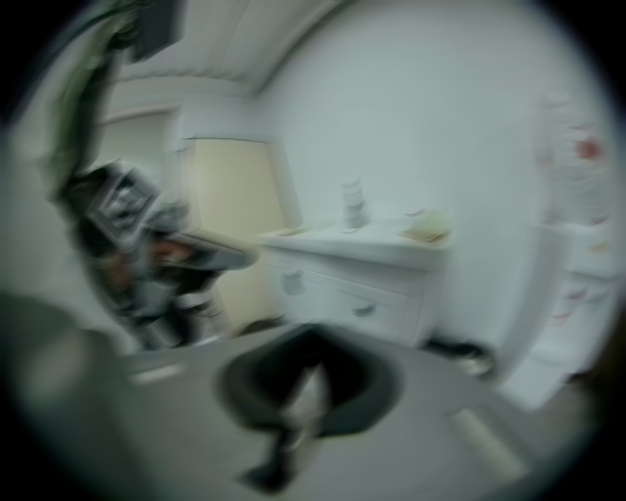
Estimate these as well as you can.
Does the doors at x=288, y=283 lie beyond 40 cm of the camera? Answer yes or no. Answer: Yes.
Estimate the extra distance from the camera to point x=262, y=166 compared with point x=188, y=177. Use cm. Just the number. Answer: 40.2
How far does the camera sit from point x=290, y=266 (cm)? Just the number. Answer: 74.3
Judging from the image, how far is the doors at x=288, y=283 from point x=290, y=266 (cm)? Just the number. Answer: 13.1
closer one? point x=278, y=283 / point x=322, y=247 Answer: point x=322, y=247
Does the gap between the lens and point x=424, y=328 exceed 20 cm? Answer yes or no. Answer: Yes.
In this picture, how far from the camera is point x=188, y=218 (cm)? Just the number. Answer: 102.7
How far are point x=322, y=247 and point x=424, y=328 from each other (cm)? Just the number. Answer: 38.1
